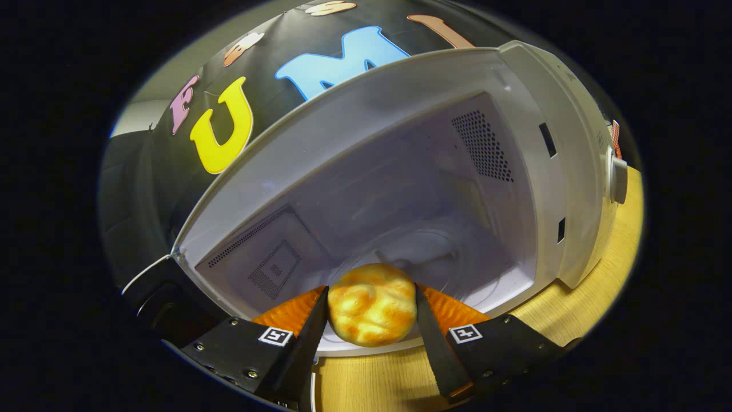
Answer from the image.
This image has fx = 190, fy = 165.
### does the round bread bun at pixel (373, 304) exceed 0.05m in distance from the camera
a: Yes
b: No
a

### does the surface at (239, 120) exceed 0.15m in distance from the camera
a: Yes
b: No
a

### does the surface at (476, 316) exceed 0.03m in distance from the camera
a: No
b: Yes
b

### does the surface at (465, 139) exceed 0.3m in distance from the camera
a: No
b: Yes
a

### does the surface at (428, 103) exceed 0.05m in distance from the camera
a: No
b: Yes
b

